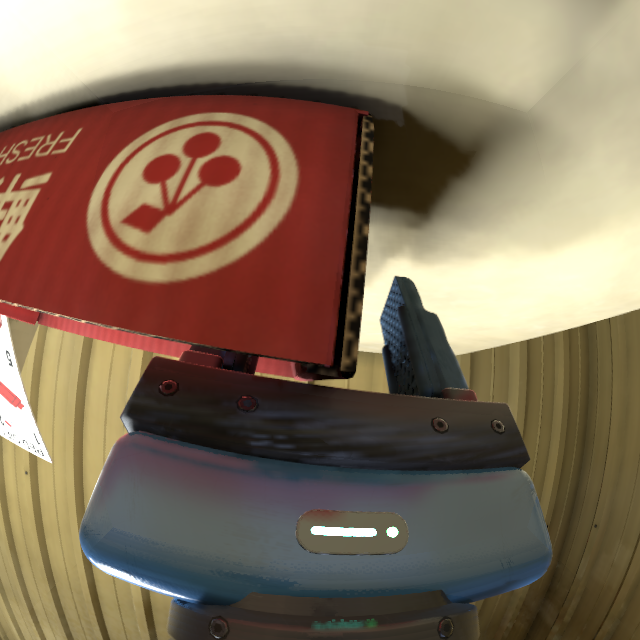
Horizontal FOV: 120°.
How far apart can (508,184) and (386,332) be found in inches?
3.42

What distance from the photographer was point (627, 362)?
54.6cm

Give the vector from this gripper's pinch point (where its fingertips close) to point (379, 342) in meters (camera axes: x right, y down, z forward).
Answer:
(0.090, 0.052, 0.331)

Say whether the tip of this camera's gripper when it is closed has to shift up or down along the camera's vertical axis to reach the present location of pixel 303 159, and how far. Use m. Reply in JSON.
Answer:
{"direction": "up", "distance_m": 0.017}

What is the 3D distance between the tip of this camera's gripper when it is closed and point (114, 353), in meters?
0.680

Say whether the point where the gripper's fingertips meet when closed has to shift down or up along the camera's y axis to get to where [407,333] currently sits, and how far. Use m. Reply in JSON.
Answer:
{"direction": "down", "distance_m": 0.021}

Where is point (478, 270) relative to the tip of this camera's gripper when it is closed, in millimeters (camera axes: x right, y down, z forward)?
(94, -15, 19)

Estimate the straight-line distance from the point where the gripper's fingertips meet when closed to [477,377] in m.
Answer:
0.655

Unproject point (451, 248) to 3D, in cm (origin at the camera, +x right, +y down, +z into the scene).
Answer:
(7.1, -3.8, 15.1)

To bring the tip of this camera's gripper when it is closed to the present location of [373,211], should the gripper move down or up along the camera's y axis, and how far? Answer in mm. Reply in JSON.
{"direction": "up", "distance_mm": 32}

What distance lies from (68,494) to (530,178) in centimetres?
96.6

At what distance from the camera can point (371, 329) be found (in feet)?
1.272

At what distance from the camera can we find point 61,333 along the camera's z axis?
60.6 cm

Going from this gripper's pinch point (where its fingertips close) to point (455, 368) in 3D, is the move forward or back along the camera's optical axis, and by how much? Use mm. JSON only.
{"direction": "back", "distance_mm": 57}

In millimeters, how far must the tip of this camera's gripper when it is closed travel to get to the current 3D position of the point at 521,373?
728

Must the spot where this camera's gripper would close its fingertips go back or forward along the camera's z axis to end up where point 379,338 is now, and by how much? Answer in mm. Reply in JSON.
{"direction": "forward", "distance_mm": 295}

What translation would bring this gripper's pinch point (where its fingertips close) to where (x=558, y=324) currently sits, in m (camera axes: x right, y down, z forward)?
(0.251, 0.021, 0.107)

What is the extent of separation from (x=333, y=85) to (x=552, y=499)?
3.338ft

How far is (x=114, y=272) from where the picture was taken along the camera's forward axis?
4.6cm

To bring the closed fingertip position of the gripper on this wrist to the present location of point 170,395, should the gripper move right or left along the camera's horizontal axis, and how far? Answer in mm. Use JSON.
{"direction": "left", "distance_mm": 36}
